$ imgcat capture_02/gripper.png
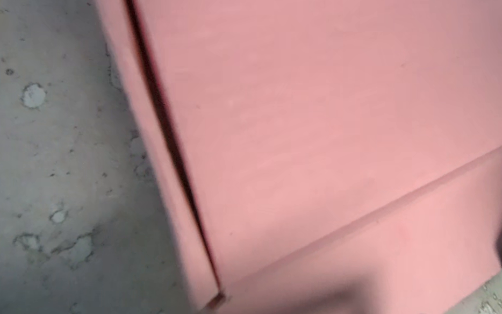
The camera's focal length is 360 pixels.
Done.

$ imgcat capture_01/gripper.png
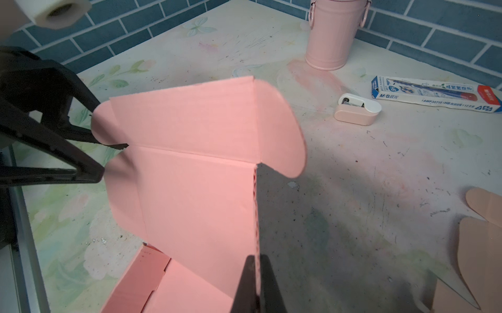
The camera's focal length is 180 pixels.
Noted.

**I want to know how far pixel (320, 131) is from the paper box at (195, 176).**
9.8 inches

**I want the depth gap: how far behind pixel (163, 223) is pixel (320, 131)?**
5.7 inches

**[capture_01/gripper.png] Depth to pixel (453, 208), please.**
9.1 inches

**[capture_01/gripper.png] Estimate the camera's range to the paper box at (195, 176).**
4.8 inches

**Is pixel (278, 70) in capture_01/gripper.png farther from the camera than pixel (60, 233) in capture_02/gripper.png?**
yes

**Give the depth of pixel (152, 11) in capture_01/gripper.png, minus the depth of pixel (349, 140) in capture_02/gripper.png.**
17.0 inches

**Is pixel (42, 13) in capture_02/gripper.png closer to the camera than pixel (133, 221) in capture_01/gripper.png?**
yes

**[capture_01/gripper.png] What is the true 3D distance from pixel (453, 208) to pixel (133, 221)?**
15.4 inches

